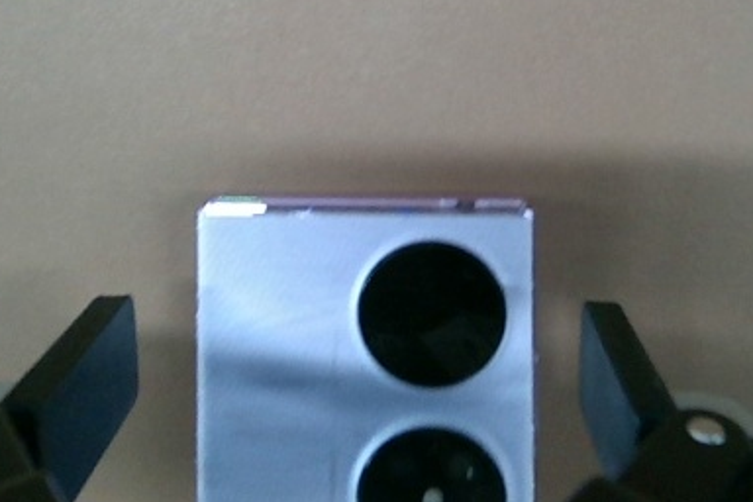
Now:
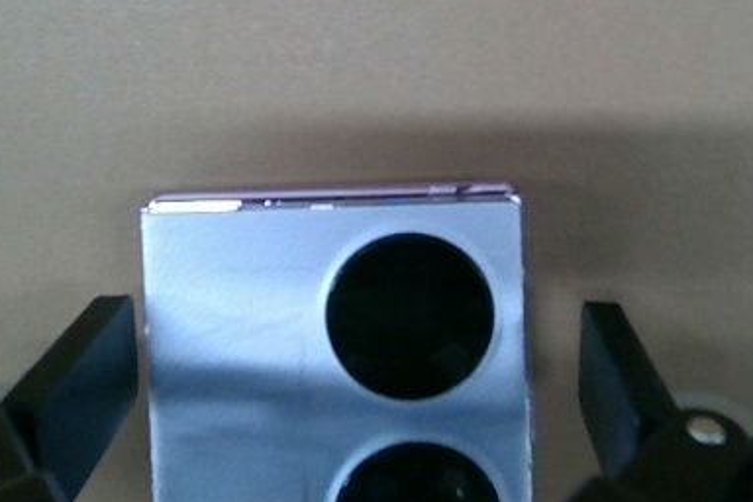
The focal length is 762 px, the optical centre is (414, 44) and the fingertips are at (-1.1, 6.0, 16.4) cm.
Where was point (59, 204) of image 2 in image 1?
[121, 203]
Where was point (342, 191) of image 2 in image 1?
[375, 201]
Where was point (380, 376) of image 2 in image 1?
[403, 366]
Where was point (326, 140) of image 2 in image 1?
[360, 155]
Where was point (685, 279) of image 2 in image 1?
[681, 288]
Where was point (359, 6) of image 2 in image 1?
[395, 38]
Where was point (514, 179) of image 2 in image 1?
[527, 196]
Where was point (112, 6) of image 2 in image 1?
[175, 30]
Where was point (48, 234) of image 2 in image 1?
[102, 230]
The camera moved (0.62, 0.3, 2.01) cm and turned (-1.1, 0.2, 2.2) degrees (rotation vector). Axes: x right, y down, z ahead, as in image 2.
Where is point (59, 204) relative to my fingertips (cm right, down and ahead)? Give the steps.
Same point in image 1: (121, 203)
Lens distortion: small
Corrected for the turn = (121, 203) rotated by (1.1, -0.2, -2.2) degrees = (125, 199)
Shift in x = 125 - 59 = 66 px
Pixels from centre = 125 - 414 = -289 px
Depth = (focal length * move right - pixels from centre * move ahead) / shift = (762 * 0.62 - (-289) * 2.01) / 66 = (472.44 - (-580.89)) / 66 = 1053.33 / 66 = 16.0 cm
Right of the camera = (x - centre x) * depth / focal length = (59 - 414) * 16.0 / 762 = -7.5 cm
Down from the camera = (y - centre y) * depth / focal length = (204 - 44) * 16.0 / 762 = 3.4 cm
From the fingertips = (right, down, depth) - fingertips = (-7.5, 3.4, 16.0) - (-1.1, 6.0, 16.4) = (-6.4, -2.6, -0.4) cm
Would the fingertips close on that exact spot? no
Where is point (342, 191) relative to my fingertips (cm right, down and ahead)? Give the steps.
Same point in image 1: (375, 201)
Lens distortion: small
Corrected for the turn = (375, 201) rotated by (1.1, -0.2, -2.2) degrees = (378, 187)
Shift in x = 378 - 342 = 36 px
Pixels from centre = 378 - 414 = -36 px
Depth = (focal length * move right - pixels from centre * move ahead) / shift = (762 * 0.62 - (-36) * 2.01) / 36 = (472.44 - (-72.36)) / 36 = 544.8 / 36 = 15.1 cm
Right of the camera = (x - centre x) * depth / focal length = (342 - 414) * 15.1 / 762 = -1.4 cm
Down from the camera = (y - centre y) * depth / focal length = (191 - 44) * 15.1 / 762 = 2.9 cm
From the fingertips = (right, down, depth) - fingertips = (-1.4, 2.9, 15.1) - (-1.1, 6.0, 16.4) = (-0.3, -3.1, -1.3) cm
Would the fingertips close on that exact spot? no
